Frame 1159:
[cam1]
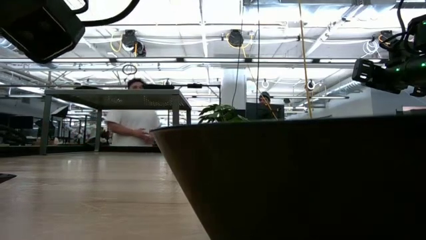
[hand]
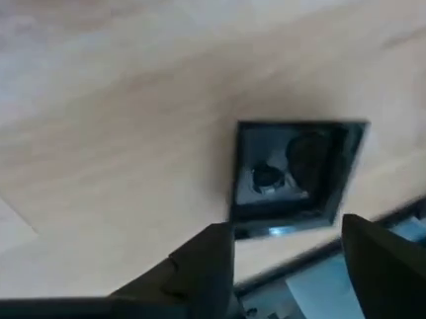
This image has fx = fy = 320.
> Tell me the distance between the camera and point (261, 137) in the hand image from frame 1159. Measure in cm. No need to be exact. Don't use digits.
fourteen centimetres
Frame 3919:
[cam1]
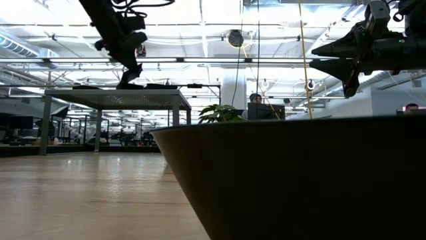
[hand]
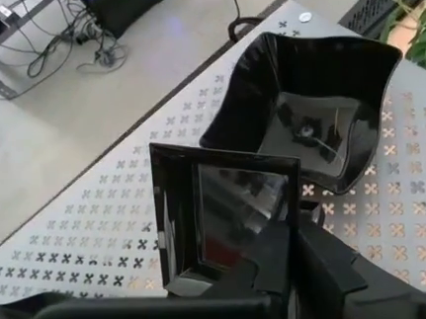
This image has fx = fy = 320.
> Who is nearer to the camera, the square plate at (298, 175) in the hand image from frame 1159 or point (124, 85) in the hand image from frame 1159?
point (124, 85) in the hand image from frame 1159
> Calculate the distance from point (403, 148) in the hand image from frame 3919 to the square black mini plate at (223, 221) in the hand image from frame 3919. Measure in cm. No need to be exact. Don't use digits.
eleven centimetres
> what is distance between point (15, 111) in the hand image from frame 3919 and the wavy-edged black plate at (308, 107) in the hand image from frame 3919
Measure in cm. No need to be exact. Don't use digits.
two hundred forty-six centimetres
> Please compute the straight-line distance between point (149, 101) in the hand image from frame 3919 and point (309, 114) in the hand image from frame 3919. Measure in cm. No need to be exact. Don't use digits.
one hundred sixty-seven centimetres
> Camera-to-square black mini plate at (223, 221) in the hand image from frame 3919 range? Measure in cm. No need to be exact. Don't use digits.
twelve centimetres
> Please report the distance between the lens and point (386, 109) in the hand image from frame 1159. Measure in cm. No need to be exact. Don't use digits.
fifteen centimetres
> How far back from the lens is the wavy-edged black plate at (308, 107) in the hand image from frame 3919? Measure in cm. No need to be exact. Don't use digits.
twenty centimetres
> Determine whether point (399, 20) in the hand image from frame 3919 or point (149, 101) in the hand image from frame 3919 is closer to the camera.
point (399, 20) in the hand image from frame 3919
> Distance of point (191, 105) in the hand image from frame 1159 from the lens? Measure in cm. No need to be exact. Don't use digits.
thirteen centimetres
